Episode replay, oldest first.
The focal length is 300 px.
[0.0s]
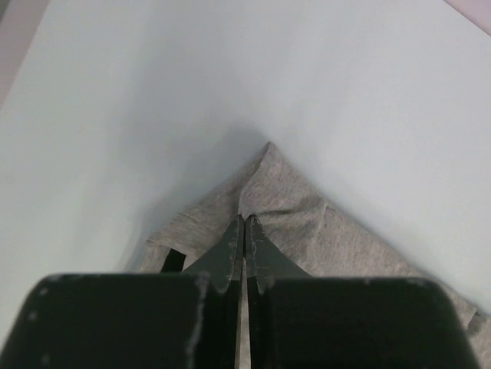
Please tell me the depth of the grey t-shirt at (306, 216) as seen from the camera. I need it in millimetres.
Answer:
177 mm
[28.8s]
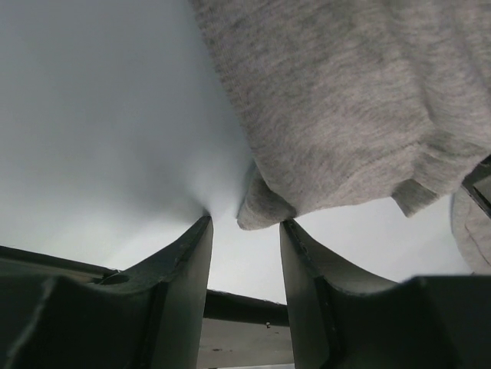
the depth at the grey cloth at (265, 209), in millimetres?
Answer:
138 mm
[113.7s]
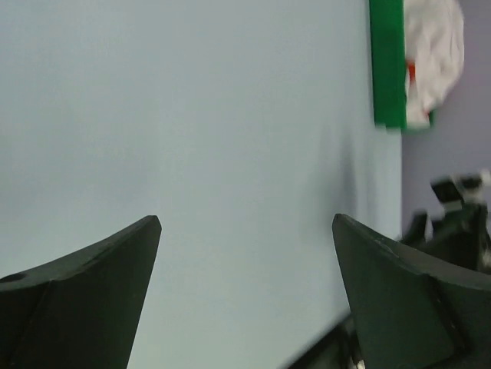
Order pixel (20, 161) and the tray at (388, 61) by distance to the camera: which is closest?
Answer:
Pixel (20, 161)
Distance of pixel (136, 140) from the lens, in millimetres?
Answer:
229 mm
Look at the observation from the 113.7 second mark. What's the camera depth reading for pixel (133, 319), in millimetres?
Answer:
118 mm
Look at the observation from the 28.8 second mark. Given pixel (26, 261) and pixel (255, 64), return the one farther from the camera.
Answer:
Pixel (26, 261)
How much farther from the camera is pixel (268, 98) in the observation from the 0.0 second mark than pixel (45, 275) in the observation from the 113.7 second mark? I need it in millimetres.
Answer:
104 mm
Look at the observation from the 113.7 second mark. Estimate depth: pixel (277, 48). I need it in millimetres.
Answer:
360 mm
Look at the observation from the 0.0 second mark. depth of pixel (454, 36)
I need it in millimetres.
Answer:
195 mm
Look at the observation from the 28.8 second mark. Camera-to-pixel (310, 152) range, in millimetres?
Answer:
118 mm
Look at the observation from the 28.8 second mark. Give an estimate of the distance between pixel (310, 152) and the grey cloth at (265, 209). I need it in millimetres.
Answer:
36 mm
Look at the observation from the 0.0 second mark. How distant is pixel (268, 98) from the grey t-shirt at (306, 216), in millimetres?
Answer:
74 mm
